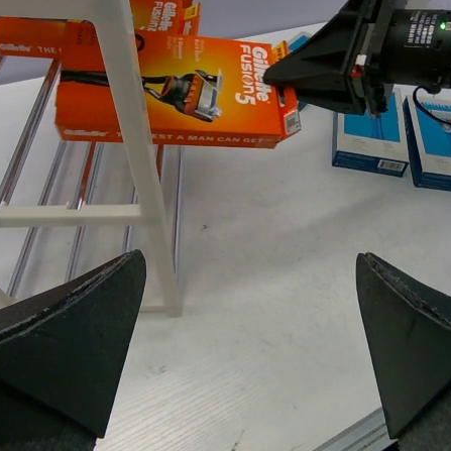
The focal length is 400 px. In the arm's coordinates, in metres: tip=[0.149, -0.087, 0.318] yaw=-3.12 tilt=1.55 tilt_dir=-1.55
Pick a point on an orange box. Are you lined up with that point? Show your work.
Orange box: pixel (208, 95)
Where the gripper would land if lowered straight down: (230, 422)
Gap right in the image ≈ -0.040 m
Gap up in the image ≈ 0.202 m
Image right, in the arm's axes = (cos(yaw), sin(yaw)) = (cos(-3.12), sin(-3.12)) = (-1.000, -0.022)
Image up, in the arm's axes = (-sin(yaw), cos(yaw)) = (0.022, -1.000)
Move = gap right * image right + gap up * image up = -0.040 * (-1.000, -0.022) + 0.202 * (0.022, -1.000) = (0.044, -0.201) m
Target = tip + move = (0.149, -0.087) + (0.044, -0.201) = (0.193, -0.288) m
Distance to move = sqrt(0.044^2 + (-0.201)^2) = 0.206 m
Lined up (within 0.02 m)? 0.206 >= 0.02, so no
